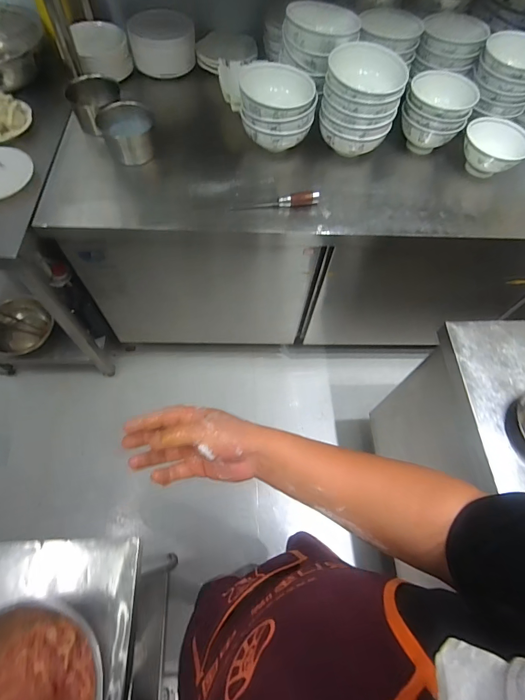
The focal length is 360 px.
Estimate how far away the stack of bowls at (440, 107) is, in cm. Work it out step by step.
Endpoints: (427, 70), (427, 154)
Physical size ≈ 23.3 cm
Size in pixels = 154 − 70 = 84 px
Depth = focal length × physical size ÷ size in pixels = 360 × 23.3 ÷ 84 = 99.9 cm
